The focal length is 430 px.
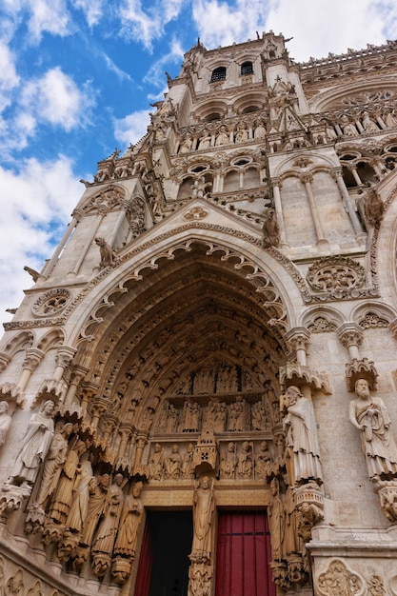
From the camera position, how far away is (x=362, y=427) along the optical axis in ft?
17.7

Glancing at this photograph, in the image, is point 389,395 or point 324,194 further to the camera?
point 324,194

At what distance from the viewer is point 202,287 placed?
33.4 feet

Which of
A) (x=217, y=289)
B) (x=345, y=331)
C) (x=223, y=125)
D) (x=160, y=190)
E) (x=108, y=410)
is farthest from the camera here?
(x=223, y=125)

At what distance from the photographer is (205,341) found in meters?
10.5

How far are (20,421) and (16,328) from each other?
241 centimetres

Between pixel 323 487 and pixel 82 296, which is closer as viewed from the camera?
pixel 323 487

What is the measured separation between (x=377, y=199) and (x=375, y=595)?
656 cm

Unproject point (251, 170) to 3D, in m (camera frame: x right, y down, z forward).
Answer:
(1.87, -4.45, 15.00)

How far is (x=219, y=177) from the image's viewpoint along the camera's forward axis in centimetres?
1483

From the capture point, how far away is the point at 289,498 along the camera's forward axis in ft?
23.0

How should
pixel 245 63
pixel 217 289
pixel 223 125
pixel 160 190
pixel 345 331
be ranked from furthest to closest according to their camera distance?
pixel 245 63
pixel 223 125
pixel 160 190
pixel 217 289
pixel 345 331

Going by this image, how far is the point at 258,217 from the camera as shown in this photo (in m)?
9.88

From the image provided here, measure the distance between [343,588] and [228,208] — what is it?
25.8 ft

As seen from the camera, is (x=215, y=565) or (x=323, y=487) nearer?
(x=323, y=487)

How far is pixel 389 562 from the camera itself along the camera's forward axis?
4.48 metres

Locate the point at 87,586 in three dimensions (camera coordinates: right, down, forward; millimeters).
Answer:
(-1764, 4577, 6785)

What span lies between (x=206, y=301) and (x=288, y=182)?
3.55 meters

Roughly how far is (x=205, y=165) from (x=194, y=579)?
13257 mm

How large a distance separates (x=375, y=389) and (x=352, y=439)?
795 millimetres

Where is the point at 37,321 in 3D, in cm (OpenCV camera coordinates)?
(-330, 48, 878)

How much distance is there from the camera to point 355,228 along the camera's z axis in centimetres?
855

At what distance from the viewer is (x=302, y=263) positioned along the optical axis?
8203 mm
